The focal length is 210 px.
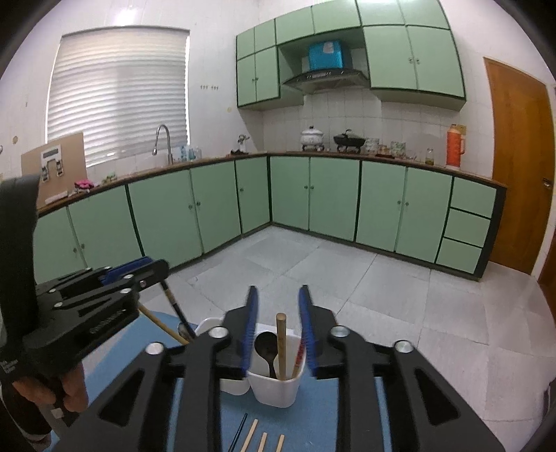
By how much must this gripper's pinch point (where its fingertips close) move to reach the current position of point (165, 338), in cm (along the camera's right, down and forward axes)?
(-24.4, 18.1, 24.8)

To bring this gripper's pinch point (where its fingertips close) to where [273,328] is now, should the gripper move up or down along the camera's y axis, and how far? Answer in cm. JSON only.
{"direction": "down", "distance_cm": 8.7}

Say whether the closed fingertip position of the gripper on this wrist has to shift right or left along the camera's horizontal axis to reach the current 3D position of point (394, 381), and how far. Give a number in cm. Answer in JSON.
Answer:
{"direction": "right", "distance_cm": 4.3}

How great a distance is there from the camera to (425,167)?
1173 millimetres

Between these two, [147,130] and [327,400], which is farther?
[147,130]

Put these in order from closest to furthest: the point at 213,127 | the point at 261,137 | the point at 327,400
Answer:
the point at 327,400 → the point at 213,127 → the point at 261,137

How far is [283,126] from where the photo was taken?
7.913 feet

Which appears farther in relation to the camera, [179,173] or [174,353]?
[179,173]

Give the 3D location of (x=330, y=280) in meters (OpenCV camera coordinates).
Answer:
(0.358, 0.290, 1.396)

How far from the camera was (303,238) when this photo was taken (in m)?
2.02

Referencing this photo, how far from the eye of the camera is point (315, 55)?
4.934 feet

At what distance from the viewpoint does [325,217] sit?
1887 millimetres

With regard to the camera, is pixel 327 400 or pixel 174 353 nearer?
pixel 174 353

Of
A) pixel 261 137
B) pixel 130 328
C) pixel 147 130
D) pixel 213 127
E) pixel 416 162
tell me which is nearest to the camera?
pixel 130 328

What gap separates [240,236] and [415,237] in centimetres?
154.4

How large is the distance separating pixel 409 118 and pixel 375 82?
0.55 m

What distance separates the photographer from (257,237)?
2.08 meters

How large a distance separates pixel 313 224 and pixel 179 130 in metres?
1.61

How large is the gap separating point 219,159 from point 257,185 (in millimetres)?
525

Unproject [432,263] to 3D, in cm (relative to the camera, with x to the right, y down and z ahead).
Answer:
(122.1, 20.8, 135.8)

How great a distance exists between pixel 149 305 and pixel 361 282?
1.42 meters

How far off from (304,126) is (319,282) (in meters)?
1.80

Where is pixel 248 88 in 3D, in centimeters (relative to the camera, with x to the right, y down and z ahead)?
(-33.1, -168.0, 197.1)

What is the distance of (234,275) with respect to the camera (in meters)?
1.48

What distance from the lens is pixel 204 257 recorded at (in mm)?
1734

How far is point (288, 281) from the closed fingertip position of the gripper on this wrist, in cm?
130.3

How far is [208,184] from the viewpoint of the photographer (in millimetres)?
1570
